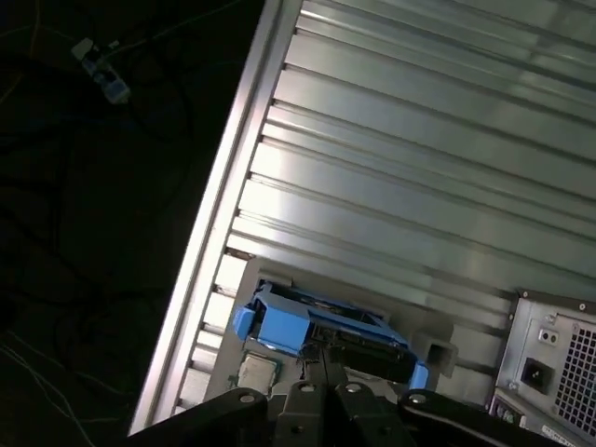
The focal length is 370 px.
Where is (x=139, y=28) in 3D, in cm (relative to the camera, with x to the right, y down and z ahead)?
(-51.7, -65.0, 118.7)

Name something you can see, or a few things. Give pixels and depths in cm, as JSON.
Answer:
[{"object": "processor chip", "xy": [256, 373], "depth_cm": 34.5}, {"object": "ribbed desk", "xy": [419, 140], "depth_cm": 37.9}, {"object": "disk", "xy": [354, 340], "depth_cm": 21.8}, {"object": "grey fixture", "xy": [244, 284], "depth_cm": 36.2}, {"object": "computer case", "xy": [559, 364], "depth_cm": 31.1}]

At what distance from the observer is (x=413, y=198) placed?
0.376 meters

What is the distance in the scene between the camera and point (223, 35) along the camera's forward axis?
1200 mm

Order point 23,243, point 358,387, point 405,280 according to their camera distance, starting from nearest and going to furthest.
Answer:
point 358,387 < point 405,280 < point 23,243

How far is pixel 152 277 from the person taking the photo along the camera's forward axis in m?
1.178

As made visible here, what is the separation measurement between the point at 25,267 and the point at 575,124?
142.0 centimetres

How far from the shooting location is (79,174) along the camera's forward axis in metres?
1.171

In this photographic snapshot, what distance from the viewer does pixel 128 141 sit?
3.872ft

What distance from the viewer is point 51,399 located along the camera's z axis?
1178 mm

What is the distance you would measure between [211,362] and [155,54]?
114.5 centimetres

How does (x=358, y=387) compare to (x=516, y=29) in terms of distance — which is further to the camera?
(x=516, y=29)

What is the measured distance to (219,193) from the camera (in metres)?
0.372

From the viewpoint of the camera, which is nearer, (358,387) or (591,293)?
(358,387)

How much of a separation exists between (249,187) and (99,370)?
111.9 centimetres

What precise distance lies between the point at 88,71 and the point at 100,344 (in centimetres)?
87.1

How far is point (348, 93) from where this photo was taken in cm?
37.9

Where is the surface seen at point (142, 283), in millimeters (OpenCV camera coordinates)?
(-497, 178, 1177)
